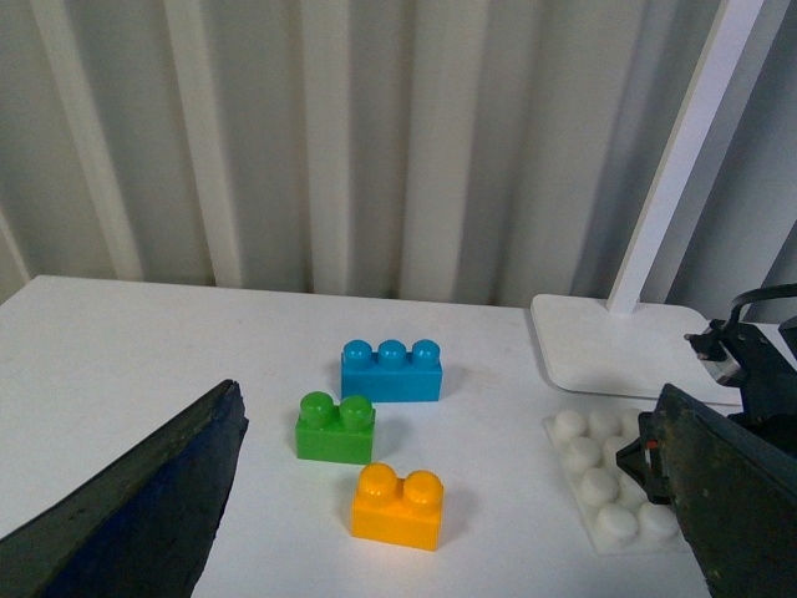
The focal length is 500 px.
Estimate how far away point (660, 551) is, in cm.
37.6
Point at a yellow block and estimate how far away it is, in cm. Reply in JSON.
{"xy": [400, 503], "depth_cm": 35.3}
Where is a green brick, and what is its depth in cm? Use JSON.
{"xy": [334, 430], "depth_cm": 40.6}
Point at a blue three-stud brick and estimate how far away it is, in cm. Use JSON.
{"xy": [392, 371], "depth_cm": 47.1}
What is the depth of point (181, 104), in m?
0.591
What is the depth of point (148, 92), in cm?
58.7
